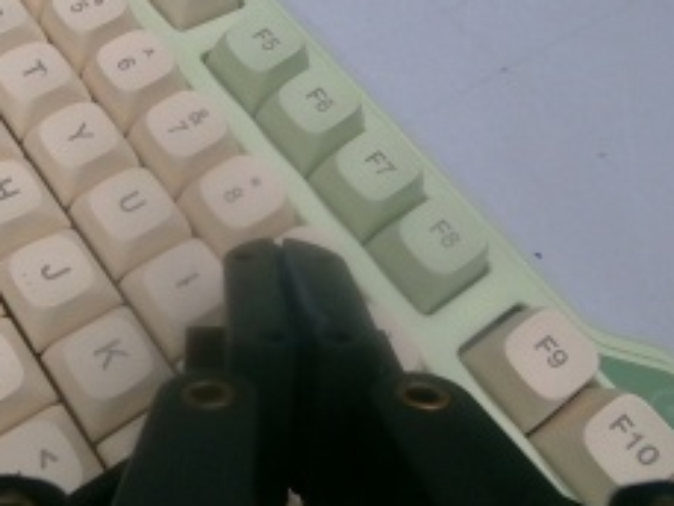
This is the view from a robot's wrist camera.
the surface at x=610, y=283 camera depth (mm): 191
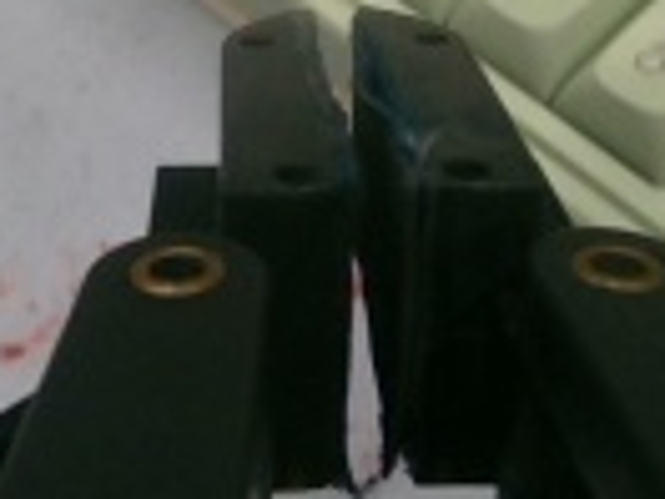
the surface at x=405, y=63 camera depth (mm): 102
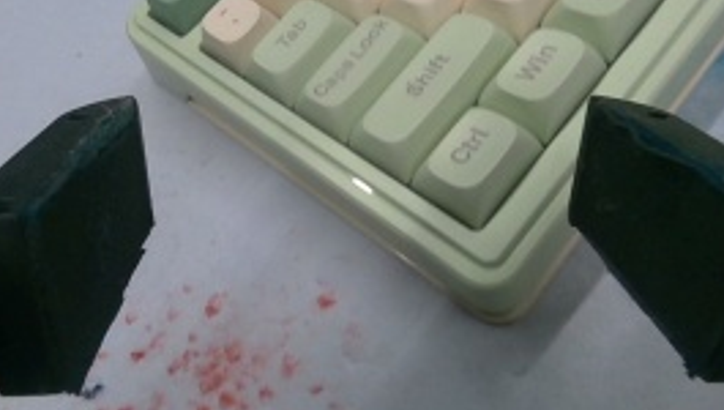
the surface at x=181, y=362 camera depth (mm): 154
